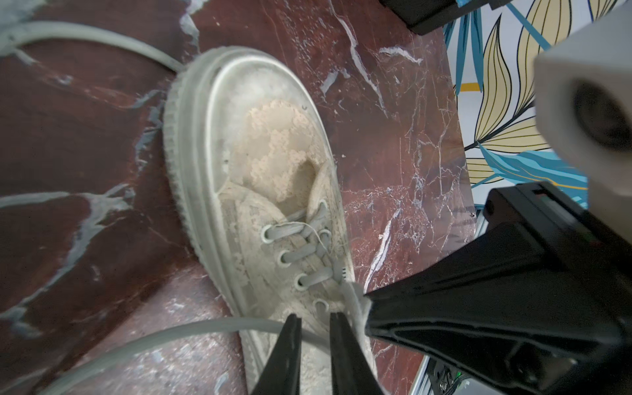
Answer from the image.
Euclidean distance, fingertips → the shoe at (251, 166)?
I'd put it at 3.0 inches.
